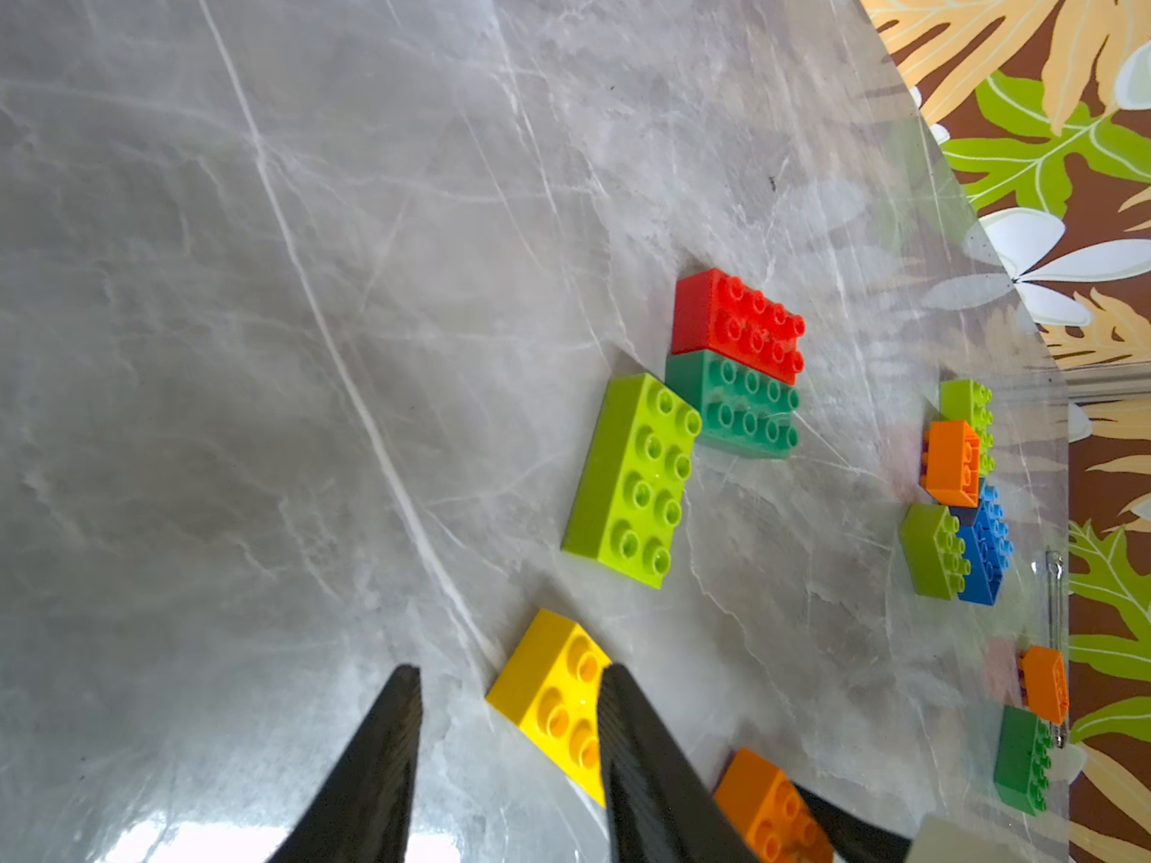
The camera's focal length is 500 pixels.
### Is the gripper opening of 8cm wide enough to fit around the lime brick located at (627, 514)? Return JSON.
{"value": true}

### If the robot picked up the orange brick located at (760, 799), which horizontal direction would it need to carry it to reach the yellow brick located at (543, 692)? Return JSON.
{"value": "left"}

### To get the lime brick located at (627, 514) onto the yellow brick located at (543, 692), is the required image direction down or up? Return JSON.
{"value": "down"}

### In the image, going from the orange brick located at (760, 799) to the lime brick located at (627, 514), is the direction up or down? Return JSON.
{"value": "up"}

